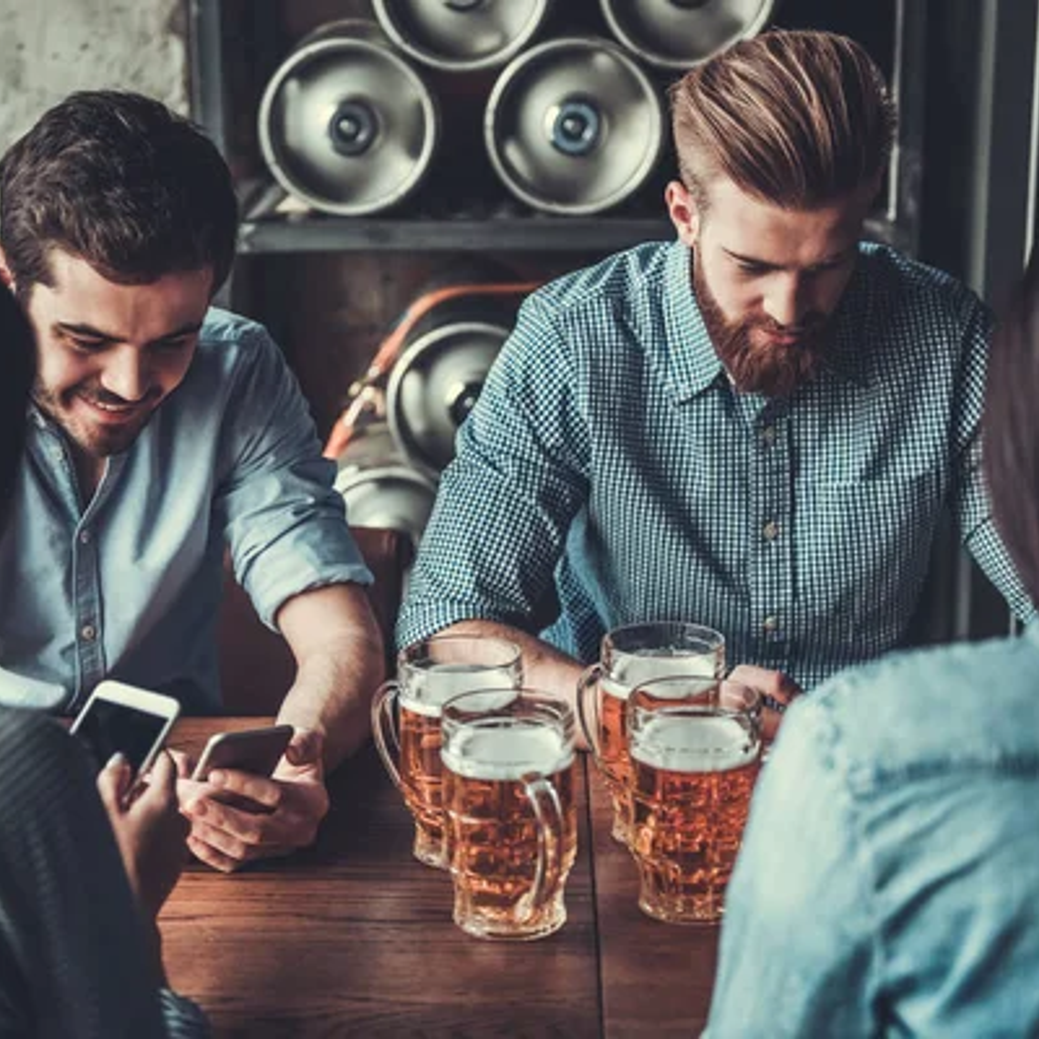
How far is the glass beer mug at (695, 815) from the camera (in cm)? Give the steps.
Opposite edges: (695, 679), (695, 923)
Real size ~ 18.8 cm
Size in pixels = 923 - 679 = 244 px
Focal length ~ 1650 px
Depth = focal length * real size / size in pixels = 1650 * 18.8 / 244 = 127.1 cm
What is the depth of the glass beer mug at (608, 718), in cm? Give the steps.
Opposite edges: (724, 640), (611, 835)
Real size ~ 19.9 cm
Size in pixels = sqrt((724 - 611)**2 + (835 - 640)**2) = 225 px
Depth = focal length * real size / size in pixels = 1650 * 19.9 / 225 = 145.9 cm
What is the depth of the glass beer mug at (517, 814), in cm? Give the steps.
Opposite edges: (509, 689), (508, 940)
Real size ~ 19.1 cm
Size in pixels = sqrt((509 - 508)**2 + (940 - 689)**2) = 251 px
Depth = focal length * real size / size in pixels = 1650 * 19.1 / 251 = 125.6 cm
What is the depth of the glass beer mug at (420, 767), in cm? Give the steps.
Opposite edges: (505, 641), (415, 859)
Real size ~ 20.0 cm
Size in pixels = sqrt((505 - 415)**2 + (859 - 641)**2) = 236 px
Depth = focal length * real size / size in pixels = 1650 * 20.0 / 236 = 139.8 cm
